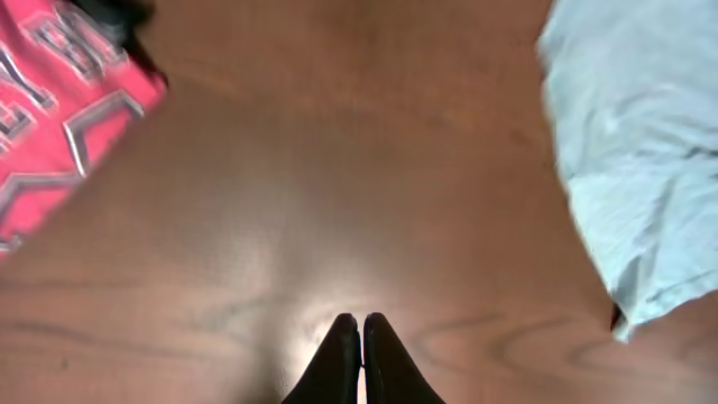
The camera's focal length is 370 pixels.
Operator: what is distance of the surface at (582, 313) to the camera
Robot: The z-distance from the camera to the surface at (582, 313) is 40.7 cm.
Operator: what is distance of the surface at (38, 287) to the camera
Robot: The z-distance from the camera to the surface at (38, 287) is 32.4 cm.
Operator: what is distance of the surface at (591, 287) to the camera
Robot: The z-distance from the camera to the surface at (591, 287) is 40.2 cm.
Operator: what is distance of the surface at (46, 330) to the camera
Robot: The z-distance from the camera to the surface at (46, 330) is 33.2 cm.
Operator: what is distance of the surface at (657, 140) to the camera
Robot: The z-distance from the camera to the surface at (657, 140) is 37.7 cm.
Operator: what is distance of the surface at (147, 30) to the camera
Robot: The z-distance from the camera to the surface at (147, 30) is 29.7 cm.
